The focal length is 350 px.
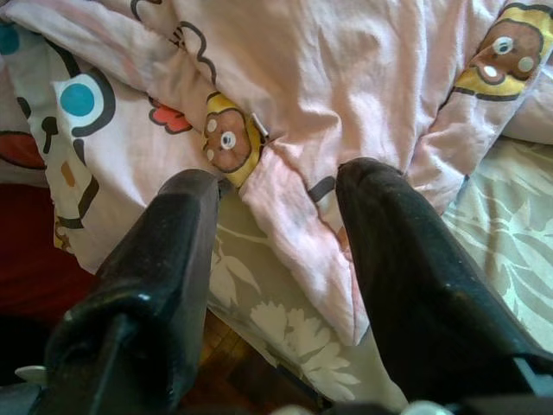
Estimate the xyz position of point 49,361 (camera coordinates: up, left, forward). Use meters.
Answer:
(-0.027, 0.038, 0.059)

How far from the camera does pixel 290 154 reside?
254mm

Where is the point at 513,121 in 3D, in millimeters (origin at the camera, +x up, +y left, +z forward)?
(64, -183, 260)

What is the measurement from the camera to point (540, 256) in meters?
0.248

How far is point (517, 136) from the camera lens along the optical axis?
268 mm

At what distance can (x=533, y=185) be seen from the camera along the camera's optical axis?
0.264 metres

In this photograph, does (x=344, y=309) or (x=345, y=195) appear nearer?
(x=345, y=195)

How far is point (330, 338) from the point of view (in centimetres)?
26.6

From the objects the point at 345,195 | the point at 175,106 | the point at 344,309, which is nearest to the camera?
the point at 345,195

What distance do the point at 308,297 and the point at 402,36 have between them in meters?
0.200

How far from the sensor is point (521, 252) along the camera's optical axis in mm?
250

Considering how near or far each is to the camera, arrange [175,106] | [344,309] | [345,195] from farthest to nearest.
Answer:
[175,106] → [344,309] → [345,195]

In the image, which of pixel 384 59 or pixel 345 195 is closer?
pixel 345 195

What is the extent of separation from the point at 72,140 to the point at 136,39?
0.338ft

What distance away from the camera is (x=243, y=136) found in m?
0.273

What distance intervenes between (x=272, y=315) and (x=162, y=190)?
22.9 centimetres

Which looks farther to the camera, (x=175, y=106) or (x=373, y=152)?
(x=175, y=106)

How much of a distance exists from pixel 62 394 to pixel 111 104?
0.307 meters

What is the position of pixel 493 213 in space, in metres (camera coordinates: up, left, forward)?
(-0.005, -0.169, 0.262)

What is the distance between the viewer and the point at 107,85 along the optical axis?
31.1 centimetres

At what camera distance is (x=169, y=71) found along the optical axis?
303 mm

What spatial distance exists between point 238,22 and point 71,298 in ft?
2.097

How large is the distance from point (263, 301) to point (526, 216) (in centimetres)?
21.6
